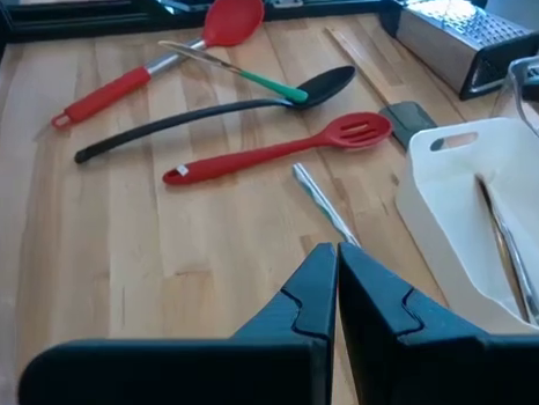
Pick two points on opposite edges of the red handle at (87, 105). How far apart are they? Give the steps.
Real size: about 12.9 cm
Edges: (54, 126), (147, 71)
Size in the image = sqrt((147 - 54)^2 + (126 - 71)^2) = 108 px
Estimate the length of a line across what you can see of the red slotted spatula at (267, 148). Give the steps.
Real size: about 26.0 cm
Edges: (172, 169), (390, 123)
Size in the image = sqrt((390 - 172)^2 + (169 - 123)^2) = 223 px
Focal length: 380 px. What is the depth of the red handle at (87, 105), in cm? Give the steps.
Depth = focal length * real size / size in the image = 380 * 12.9 / 108 = 45.4 cm
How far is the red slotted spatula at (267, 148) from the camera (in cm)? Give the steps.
Depth = focal length * real size / size in the image = 380 * 26.0 / 223 = 44.3 cm
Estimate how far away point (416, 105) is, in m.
0.501
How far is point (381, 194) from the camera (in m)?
0.415
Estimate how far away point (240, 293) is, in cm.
33.5
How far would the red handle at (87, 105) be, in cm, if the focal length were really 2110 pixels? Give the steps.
Depth = focal length * real size / size in the image = 2110 * 12.9 / 108 = 252.0 cm
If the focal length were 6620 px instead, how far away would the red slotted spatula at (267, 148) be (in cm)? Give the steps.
Depth = focal length * real size / size in the image = 6620 * 26.0 / 223 = 771.8 cm
